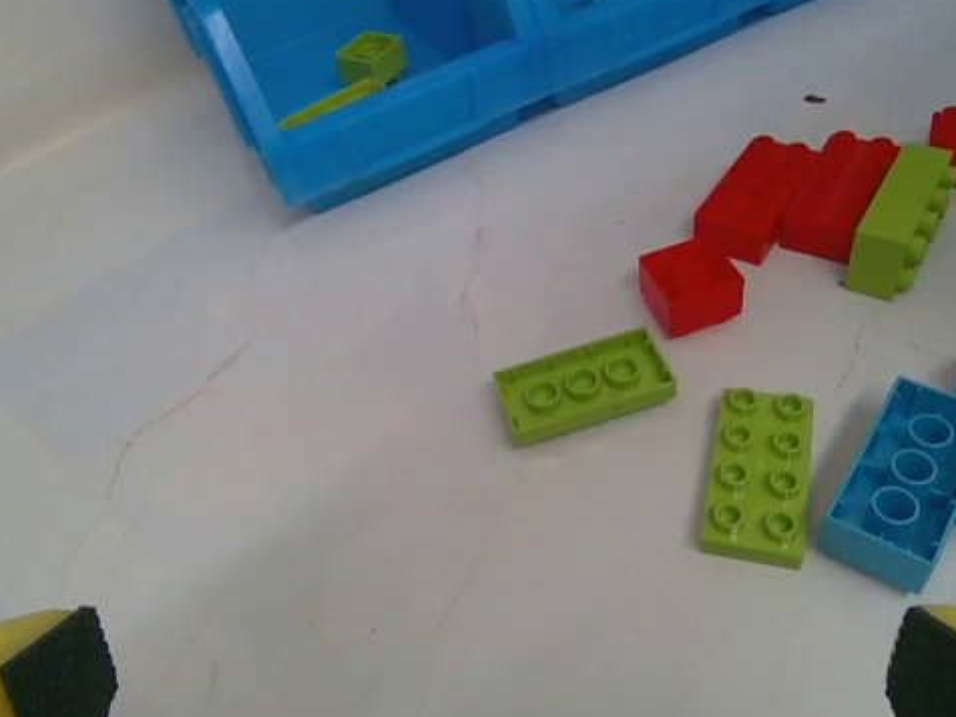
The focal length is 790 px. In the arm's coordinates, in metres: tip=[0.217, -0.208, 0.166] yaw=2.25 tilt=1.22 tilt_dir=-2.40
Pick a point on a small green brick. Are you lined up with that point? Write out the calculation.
Small green brick: pixel (896, 229)
Going straight down, the gripper lands: below the picture
Gap right in the picture ≈ 0.138 m
Gap up in the picture ≈ 0.202 m
Picture right, in the arm's axes = (cos(yaw), sin(yaw)) = (cos(2.25), sin(2.25)) = (-0.628, 0.778)
Picture up, in the arm's axes = (-sin(yaw), cos(yaw)) = (-0.778, -0.628)
Move = gap right × picture right + gap up × picture up = 0.138 × (-0.628, 0.778) + 0.202 × (-0.778, -0.628) = (-0.244, -0.019) m
Target = tip + move = (0.217, -0.208) + (-0.244, -0.019) = (-0.027, -0.227) m
Distance to move = √((-0.244)² + (-0.019)²) = 0.245 m
Lined up (within 0.02 m)? 0.245 ≥ 0.02, so no
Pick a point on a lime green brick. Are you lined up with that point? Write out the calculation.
Lime green brick: pixel (374, 55)
Going straight down, the gripper lands: below the picture
Gap right in the picture ≈ -0.089 m
Gap up in the picture ≈ 0.426 m
Picture right, in the arm's axes = (cos(yaw), sin(yaw)) = (cos(2.25), sin(2.25)) = (-0.628, 0.778)
Picture up, in the arm's axes = (-sin(yaw), cos(yaw)) = (-0.778, -0.628)
Move = gap right × picture right + gap up × picture up = -0.089 × (-0.628, 0.778) + 0.426 × (-0.778, -0.628) = (-0.276, -0.337) m
Target = tip + move = (0.217, -0.208) + (-0.276, -0.337) = (-0.059, -0.545) m
Distance to move = √((-0.276)² + (-0.337)²) = 0.436 m
Lined up (within 0.02 m)? 0.436 ≥ 0.02, so no
